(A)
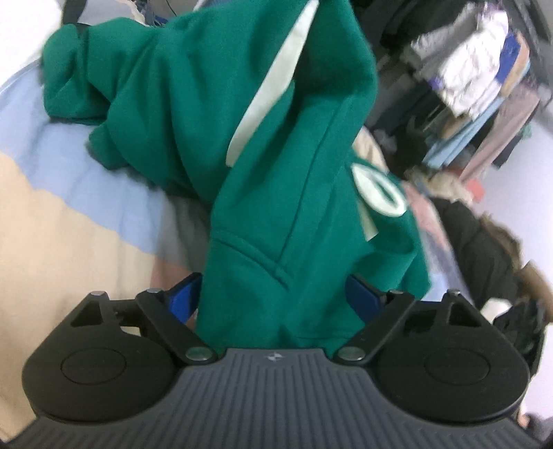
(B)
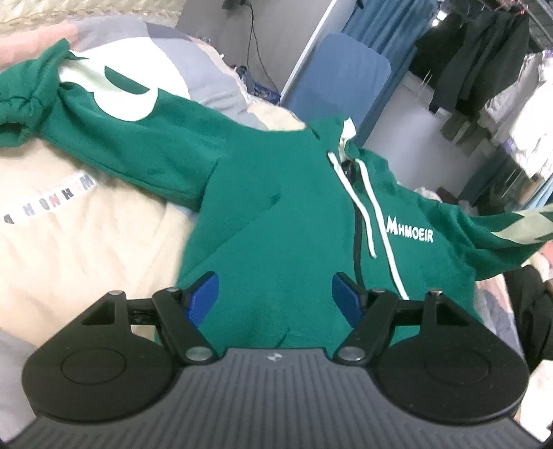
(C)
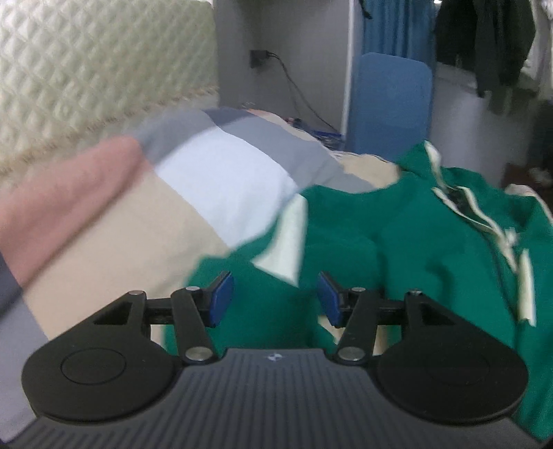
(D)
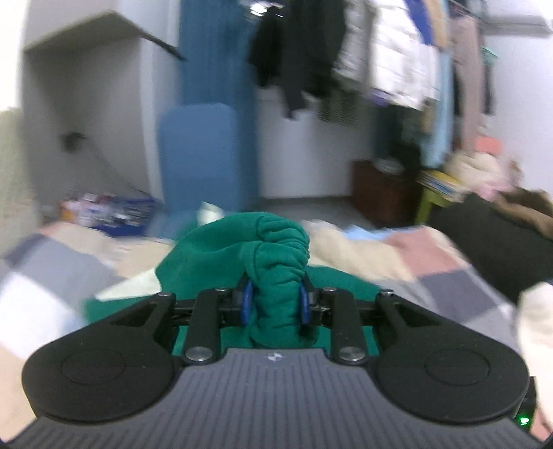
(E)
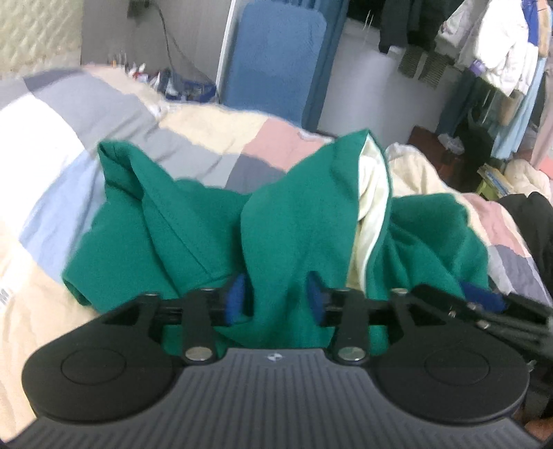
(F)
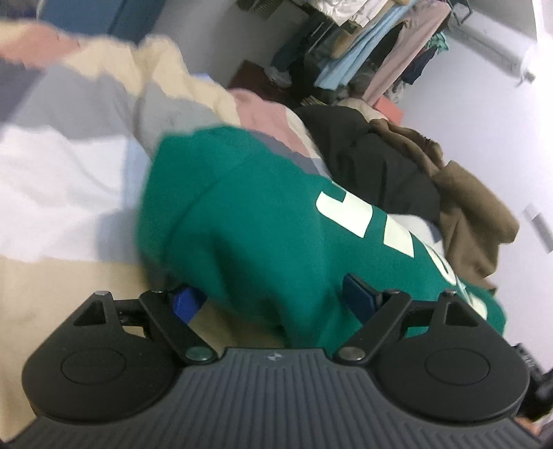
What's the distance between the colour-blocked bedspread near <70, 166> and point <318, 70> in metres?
approx. 1.826 metres
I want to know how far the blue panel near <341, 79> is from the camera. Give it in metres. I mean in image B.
approx. 1.228 metres
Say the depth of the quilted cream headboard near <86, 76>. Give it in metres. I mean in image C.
approx. 0.391 metres
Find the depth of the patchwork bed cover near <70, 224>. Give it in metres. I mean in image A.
approx. 0.164 metres
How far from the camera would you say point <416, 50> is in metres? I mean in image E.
approx. 1.474 metres
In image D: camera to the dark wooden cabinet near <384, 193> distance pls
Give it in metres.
approx. 2.054 metres
